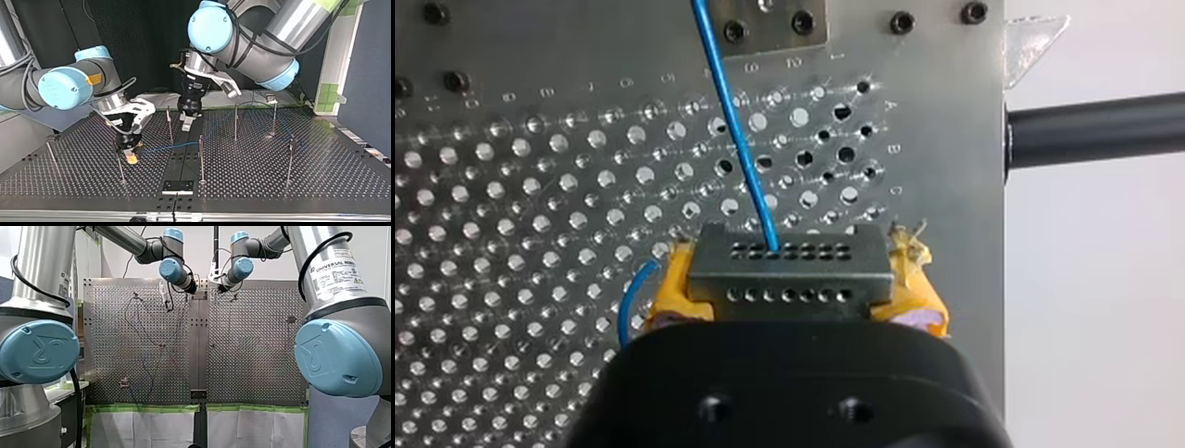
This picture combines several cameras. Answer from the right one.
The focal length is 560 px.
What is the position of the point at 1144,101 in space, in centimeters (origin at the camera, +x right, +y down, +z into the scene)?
(18.0, -6.5, 28.3)

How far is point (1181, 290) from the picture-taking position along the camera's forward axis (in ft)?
1.02

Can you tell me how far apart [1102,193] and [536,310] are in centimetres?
31.4

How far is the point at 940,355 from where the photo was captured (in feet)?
0.28

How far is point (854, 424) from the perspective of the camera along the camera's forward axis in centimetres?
7.1

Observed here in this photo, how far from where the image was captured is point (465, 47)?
0.879 feet

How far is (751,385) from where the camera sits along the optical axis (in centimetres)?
7.7

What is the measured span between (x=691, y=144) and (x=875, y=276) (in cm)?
17.8

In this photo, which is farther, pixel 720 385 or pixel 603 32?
pixel 603 32

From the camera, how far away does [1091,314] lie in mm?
320

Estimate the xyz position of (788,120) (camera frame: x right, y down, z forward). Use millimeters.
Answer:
(0, -52, 265)

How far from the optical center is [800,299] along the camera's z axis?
0.12 m

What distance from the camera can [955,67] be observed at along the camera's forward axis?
0.826 feet

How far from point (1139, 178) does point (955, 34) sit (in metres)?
0.13

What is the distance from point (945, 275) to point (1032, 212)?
6.6 centimetres

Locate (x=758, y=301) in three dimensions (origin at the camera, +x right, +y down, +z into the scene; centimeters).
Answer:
(-0.6, 1.5, 12.0)

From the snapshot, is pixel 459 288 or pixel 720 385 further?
pixel 459 288

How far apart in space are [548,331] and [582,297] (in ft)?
0.10

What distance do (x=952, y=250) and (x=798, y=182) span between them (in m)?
0.09

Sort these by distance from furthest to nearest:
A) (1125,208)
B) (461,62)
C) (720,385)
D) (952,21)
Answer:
(1125,208), (461,62), (952,21), (720,385)

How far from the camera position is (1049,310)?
1.057 ft

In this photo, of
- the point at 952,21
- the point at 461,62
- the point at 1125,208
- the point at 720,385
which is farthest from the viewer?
the point at 1125,208

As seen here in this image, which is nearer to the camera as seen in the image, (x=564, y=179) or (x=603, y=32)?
(x=603, y=32)
